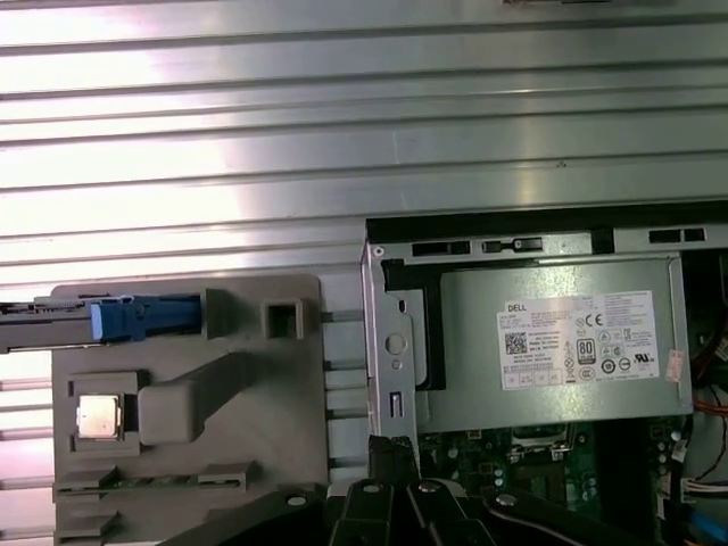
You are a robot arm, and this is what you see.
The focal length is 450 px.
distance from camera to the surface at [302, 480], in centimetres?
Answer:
36.0 centimetres
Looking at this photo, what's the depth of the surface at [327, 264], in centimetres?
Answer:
37.4 centimetres
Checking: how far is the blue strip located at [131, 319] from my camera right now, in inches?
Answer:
9.0 inches
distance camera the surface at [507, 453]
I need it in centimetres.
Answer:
35.0 centimetres
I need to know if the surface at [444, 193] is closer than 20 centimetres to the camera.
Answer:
nope
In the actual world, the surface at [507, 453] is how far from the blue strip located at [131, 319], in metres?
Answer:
0.286 metres
